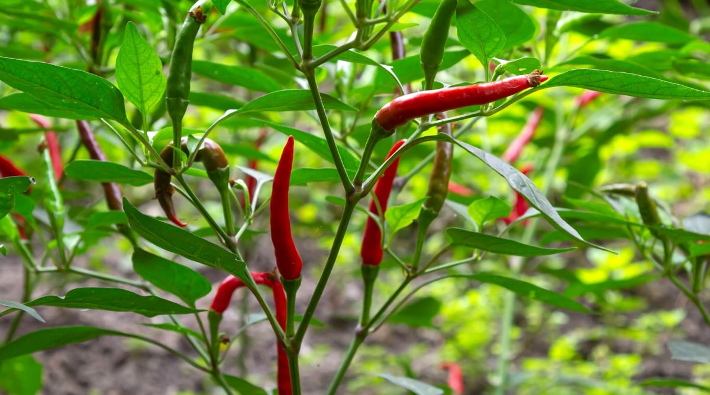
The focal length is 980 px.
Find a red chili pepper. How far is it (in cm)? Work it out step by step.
Position in the image: (450, 99)
Endpoints: (375, 117), (546, 77)
Size in pixels = sqrt((546 - 375)**2 + (117 - 77)**2) = 176 px
Real size ~ 5.6 cm
Depth = focal length * real size / size in pixels = 980 * 5.6 / 176 = 31.2 cm
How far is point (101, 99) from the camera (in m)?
0.327
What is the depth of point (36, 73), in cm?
31.6
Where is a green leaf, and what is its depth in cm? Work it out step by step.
Position in the image: (113, 302)
Endpoints: (25, 303), (198, 310)
Size in pixels = sqrt((198 - 25)**2 + (310 - 303)**2) = 173 px
Real size ~ 6.1 cm
Depth = focal length * real size / size in pixels = 980 * 6.1 / 173 = 34.6 cm
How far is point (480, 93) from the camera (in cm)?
31.0
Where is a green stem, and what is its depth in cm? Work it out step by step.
Position in the image: (324, 274)
Endpoints: (296, 348), (352, 203)
Size in pixels = sqrt((352 - 296)**2 + (348 - 203)**2) = 155 px
Real size ~ 5.5 cm
Depth = focal length * real size / size in pixels = 980 * 5.5 / 155 = 34.8 cm
